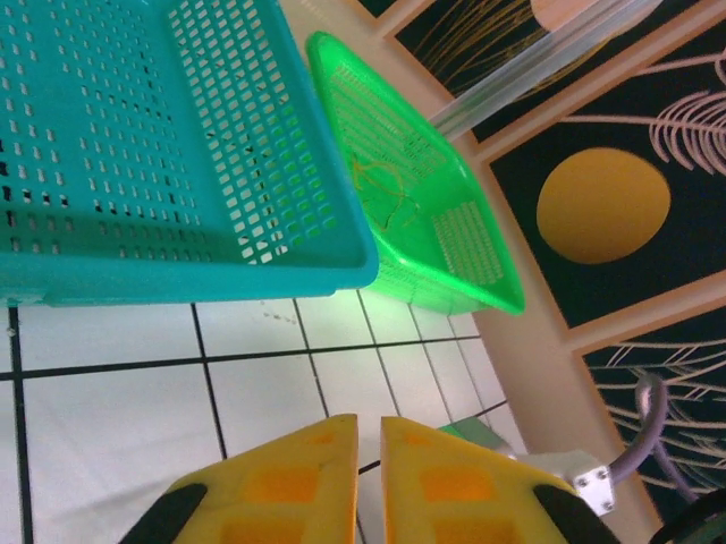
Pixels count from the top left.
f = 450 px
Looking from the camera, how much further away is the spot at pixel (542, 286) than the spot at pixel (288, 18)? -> 7.1 inches
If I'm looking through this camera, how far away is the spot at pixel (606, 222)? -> 26.3 inches
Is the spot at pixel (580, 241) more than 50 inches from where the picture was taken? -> No
